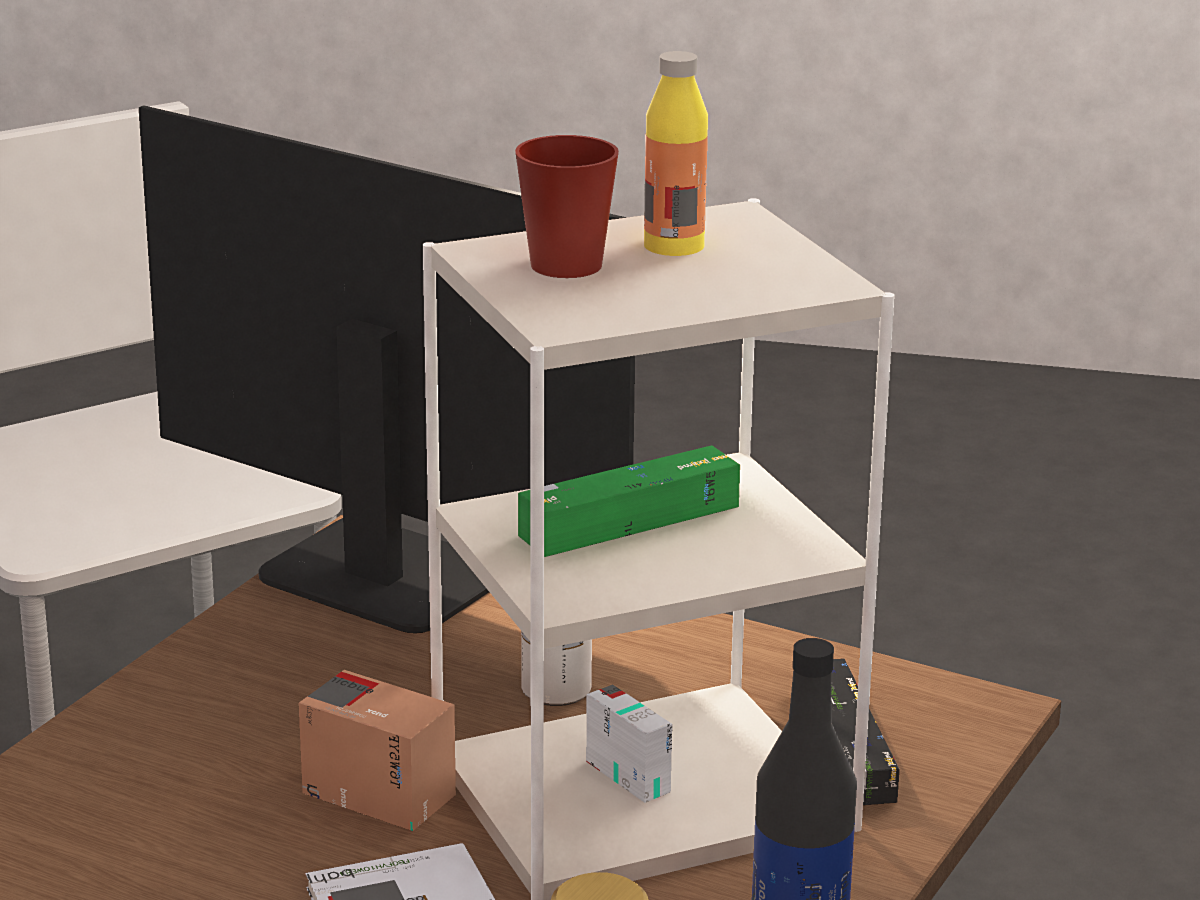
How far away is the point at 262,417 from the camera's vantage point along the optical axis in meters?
2.688

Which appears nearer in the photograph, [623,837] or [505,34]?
[623,837]

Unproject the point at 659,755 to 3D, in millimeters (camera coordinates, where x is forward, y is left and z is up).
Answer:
(2249, -51, -263)

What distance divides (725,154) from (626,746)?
259.0cm

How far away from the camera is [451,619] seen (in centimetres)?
259.4

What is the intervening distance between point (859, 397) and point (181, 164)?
2.185m

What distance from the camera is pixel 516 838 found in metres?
2.207

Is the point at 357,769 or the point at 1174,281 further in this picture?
the point at 1174,281

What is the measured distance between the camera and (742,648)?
7.981ft

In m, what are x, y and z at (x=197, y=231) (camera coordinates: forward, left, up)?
(2.646, 0.408, 0.221)

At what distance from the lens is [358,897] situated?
2.132 meters

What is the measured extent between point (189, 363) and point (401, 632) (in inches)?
15.24

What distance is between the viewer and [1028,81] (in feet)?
14.919

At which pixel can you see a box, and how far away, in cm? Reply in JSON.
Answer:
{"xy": [629, 743], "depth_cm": 225.4}

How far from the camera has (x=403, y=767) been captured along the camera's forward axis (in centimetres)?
222.5

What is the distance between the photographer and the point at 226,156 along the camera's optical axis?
258.7 cm

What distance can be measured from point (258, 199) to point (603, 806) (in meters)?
0.730
